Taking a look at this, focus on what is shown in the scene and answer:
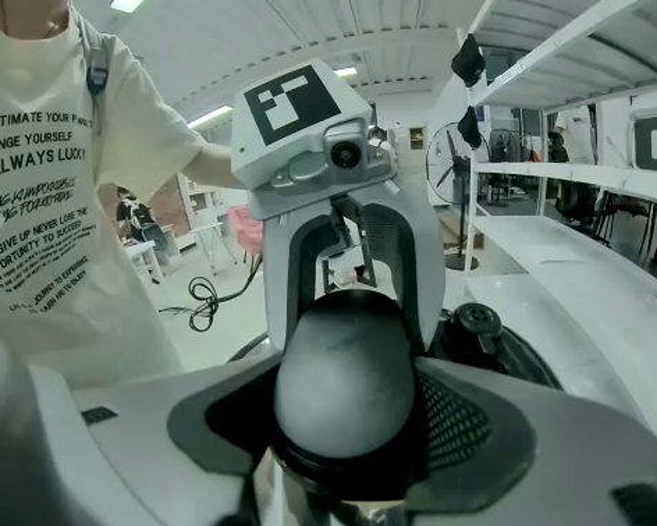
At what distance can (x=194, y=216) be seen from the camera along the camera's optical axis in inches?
189.25

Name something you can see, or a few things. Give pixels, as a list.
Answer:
- lid (508,349)

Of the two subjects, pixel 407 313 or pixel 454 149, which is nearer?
pixel 407 313

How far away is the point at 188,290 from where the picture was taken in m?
2.672

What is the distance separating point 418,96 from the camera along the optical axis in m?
3.399

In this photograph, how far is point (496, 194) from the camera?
3.580 meters

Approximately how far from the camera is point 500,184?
11.676 ft

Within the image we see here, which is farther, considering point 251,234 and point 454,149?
point 251,234

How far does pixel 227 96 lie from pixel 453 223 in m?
4.489

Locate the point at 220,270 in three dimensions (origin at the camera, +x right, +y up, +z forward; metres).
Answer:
(-1.662, -0.122, 3.101)

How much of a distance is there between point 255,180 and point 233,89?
431.8cm

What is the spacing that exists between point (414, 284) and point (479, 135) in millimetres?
1498

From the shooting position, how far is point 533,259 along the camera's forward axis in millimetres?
649

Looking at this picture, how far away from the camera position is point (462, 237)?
2.038 metres

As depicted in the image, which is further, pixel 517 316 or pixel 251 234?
pixel 251 234

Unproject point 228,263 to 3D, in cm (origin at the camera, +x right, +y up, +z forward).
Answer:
(-162.5, -1.6, 331.4)

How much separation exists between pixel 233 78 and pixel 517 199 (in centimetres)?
590.8

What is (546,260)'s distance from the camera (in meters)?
0.606
